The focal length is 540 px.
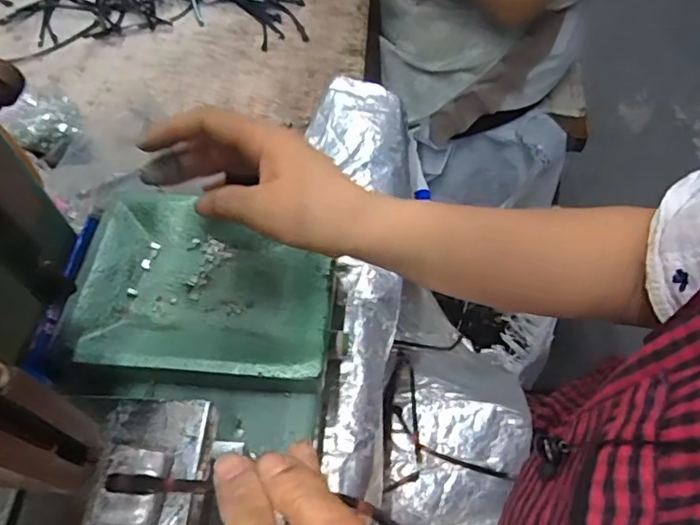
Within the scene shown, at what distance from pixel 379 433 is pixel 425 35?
638mm

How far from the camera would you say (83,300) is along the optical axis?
0.388 meters

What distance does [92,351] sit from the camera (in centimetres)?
36.7

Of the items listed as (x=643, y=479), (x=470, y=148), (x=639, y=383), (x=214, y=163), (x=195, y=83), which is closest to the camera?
(x=643, y=479)

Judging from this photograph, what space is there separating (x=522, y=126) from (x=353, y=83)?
46.4cm

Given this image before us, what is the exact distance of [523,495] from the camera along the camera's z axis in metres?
0.341

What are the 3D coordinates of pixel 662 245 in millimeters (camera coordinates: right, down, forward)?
(189, -10, 323)

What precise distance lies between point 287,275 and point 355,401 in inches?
4.38

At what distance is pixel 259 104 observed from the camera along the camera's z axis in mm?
600

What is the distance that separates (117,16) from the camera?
68.3cm

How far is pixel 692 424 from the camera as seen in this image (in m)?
0.240

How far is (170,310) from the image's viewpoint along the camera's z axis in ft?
1.301

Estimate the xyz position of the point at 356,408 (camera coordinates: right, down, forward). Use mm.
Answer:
(5, 113, 415)

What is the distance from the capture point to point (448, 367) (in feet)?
2.067

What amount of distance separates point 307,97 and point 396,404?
350 millimetres

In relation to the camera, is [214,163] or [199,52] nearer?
[214,163]

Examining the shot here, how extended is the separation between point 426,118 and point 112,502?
78.1 centimetres

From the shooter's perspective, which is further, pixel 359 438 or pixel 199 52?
pixel 199 52

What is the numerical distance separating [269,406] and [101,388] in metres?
0.118

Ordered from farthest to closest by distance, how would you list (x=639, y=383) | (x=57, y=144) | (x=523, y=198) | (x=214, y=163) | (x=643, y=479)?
(x=523, y=198) > (x=57, y=144) > (x=214, y=163) > (x=639, y=383) > (x=643, y=479)

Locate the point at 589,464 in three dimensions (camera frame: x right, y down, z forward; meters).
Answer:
(0.124, 0.105, 0.277)

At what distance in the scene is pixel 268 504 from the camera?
178mm

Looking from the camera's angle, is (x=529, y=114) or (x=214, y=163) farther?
(x=529, y=114)
